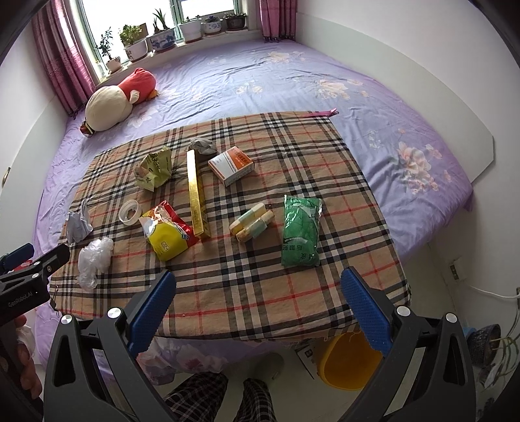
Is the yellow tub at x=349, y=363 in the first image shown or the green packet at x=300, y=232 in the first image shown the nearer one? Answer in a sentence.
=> Weighing the yellow tub at x=349, y=363 in the first image shown against the green packet at x=300, y=232 in the first image shown for camera distance, the nearer is the green packet.
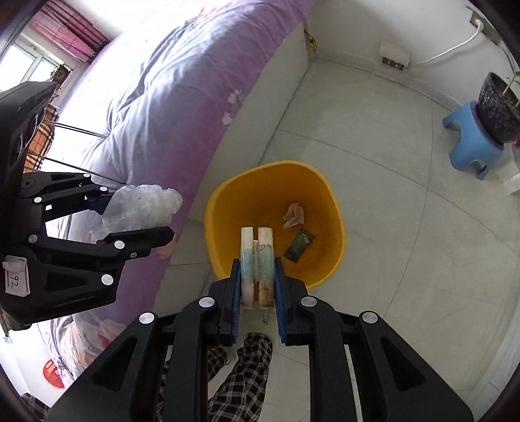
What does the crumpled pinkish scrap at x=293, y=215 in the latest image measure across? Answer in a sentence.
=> The crumpled pinkish scrap at x=293, y=215 in the latest image is roughly 51 millimeters across.
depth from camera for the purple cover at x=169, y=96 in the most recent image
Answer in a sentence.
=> The photo places the purple cover at x=169, y=96 in the most recent image at a depth of 280 millimeters.
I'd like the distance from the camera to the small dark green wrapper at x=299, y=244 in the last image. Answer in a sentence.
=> The range from the camera to the small dark green wrapper at x=299, y=244 in the last image is 497 millimeters.
